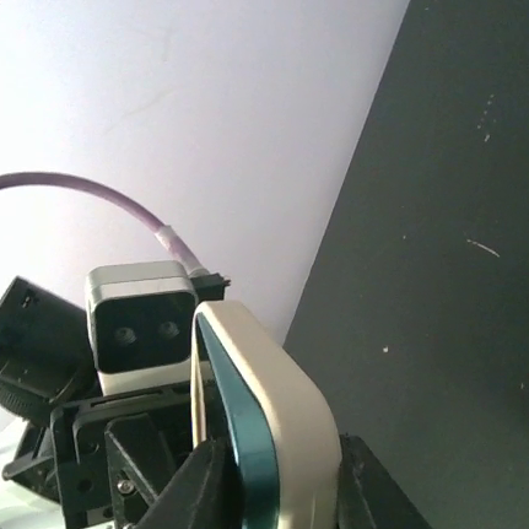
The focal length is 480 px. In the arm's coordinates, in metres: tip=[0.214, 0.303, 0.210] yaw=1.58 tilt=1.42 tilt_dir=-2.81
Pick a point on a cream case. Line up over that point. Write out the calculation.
Cream case: at (296, 393)
Going straight down, the gripper lands: right of the image
Offset right in the image ≈ 0.018 m (measured parallel to the ground, though from here the point appears left of the landing spot)
Offset up in the image ≈ 0.005 m
Image right, in the arm's axes = (cos(yaw), sin(yaw)) = (cos(1.58), sin(1.58)) = (-0.009, 1.000)
Image up, in the arm's axes = (-sin(yaw), cos(yaw)) = (-1.000, -0.009)
Move = offset right × image right + offset up × image up = 0.018 × (-0.009, 1.000) + 0.005 × (-1.000, -0.009) = (-0.005, 0.018) m
Goal = tip + move = (0.214, 0.303) + (-0.005, 0.018) = (0.209, 0.321) m
Distance to move = √((-0.005)² + 0.018²) = 0.019 m
Lined up to begin with (within 0.02 m)? 0.019 < 0.02, so yes
